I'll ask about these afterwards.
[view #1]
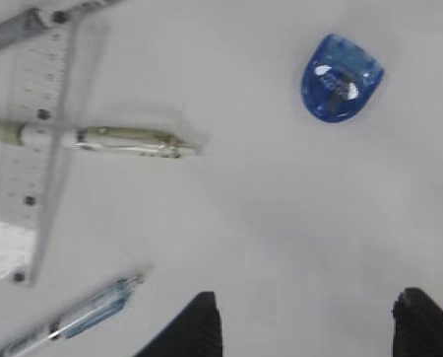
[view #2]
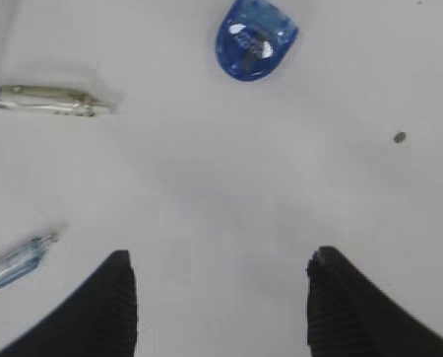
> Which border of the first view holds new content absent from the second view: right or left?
left
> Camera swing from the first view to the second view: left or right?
right
